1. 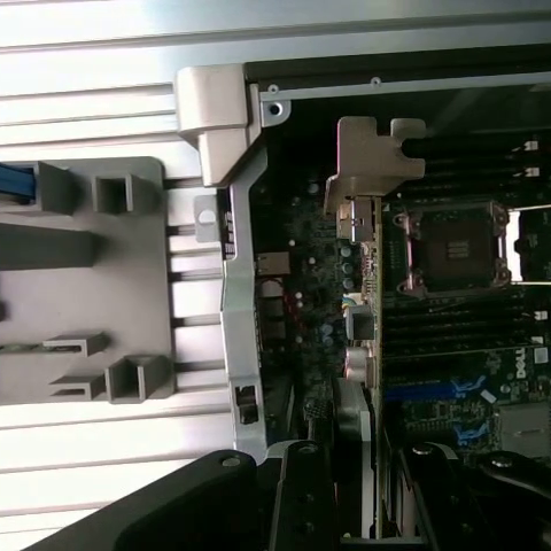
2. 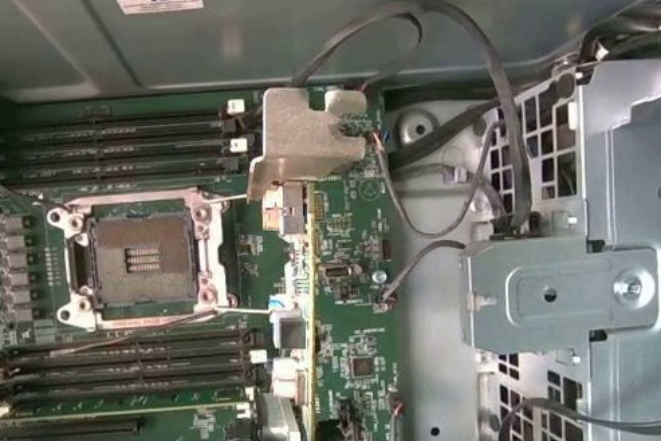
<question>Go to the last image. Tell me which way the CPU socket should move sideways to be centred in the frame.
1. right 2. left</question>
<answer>1</answer>
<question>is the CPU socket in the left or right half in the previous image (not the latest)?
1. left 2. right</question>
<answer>2</answer>
